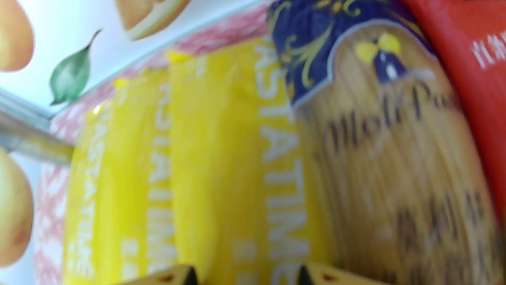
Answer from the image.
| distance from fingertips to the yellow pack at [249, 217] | 2.5cm |
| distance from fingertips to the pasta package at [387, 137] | 6.7cm |
